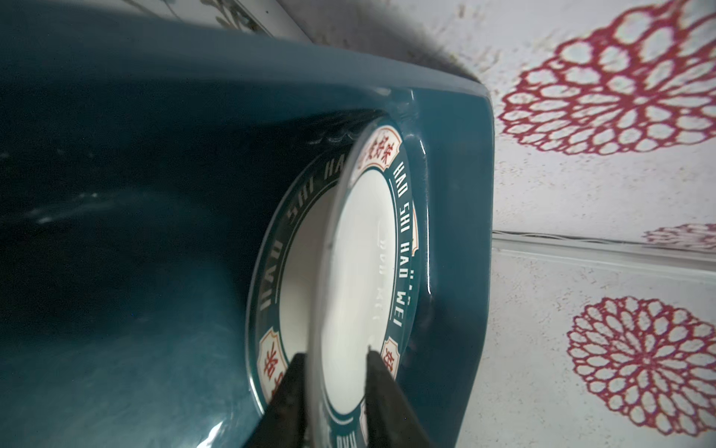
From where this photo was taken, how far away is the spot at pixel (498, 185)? 0.368 metres
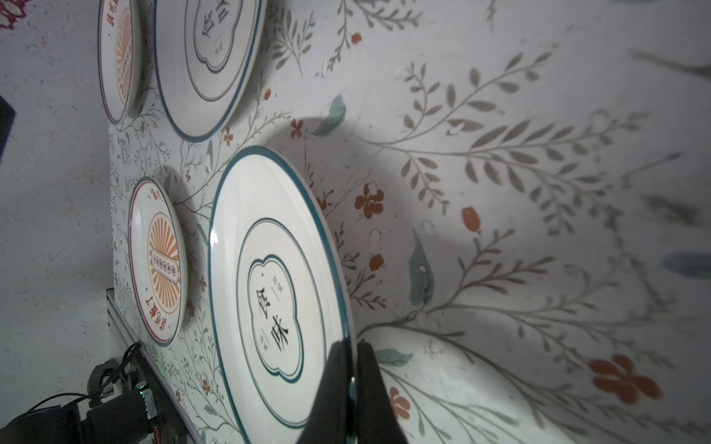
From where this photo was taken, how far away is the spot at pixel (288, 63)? 0.156 metres
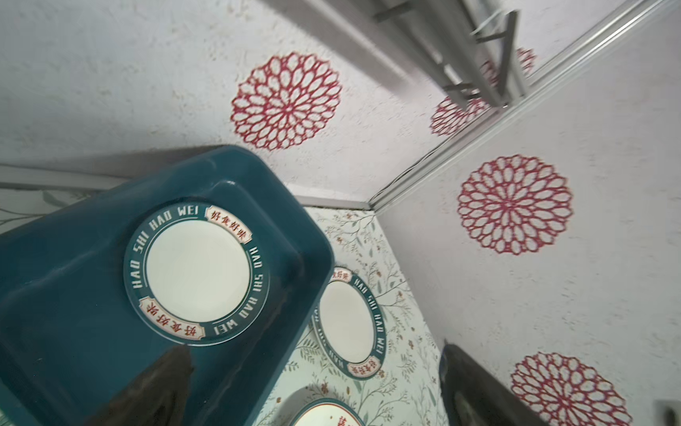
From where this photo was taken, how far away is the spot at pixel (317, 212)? 0.587 metres
